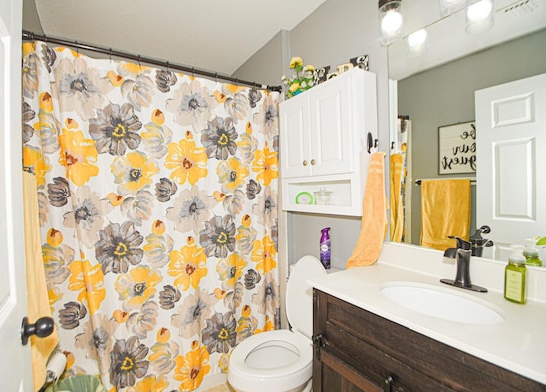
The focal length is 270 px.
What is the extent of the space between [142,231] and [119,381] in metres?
0.89

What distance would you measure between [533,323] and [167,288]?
170 centimetres

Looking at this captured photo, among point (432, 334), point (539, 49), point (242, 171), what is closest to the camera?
point (432, 334)

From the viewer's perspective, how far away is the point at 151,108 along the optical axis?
63.9 inches

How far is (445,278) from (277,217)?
1.19 meters

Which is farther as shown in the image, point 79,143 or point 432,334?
point 79,143

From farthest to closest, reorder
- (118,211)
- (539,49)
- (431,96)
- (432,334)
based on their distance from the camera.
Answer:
1. (118,211)
2. (431,96)
3. (539,49)
4. (432,334)

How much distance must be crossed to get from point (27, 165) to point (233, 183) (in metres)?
1.11

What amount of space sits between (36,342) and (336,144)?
1.57 metres

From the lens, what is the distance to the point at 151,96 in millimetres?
1619

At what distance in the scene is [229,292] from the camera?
191 centimetres

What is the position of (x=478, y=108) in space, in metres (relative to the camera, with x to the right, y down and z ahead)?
(0.83, -0.35, 1.09)

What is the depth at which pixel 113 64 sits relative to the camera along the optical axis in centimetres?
152

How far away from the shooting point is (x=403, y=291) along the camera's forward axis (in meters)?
1.16

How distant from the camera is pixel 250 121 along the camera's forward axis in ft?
6.47

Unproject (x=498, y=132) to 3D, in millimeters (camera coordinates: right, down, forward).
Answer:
(869, -246, 1050)

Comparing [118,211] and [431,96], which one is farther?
[118,211]

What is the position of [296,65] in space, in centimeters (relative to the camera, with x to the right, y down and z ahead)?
(15, -85, 174)

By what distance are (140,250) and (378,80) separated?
167 centimetres

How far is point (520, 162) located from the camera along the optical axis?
997 millimetres

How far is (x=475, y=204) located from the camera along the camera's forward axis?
1119 mm

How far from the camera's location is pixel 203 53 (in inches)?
91.8
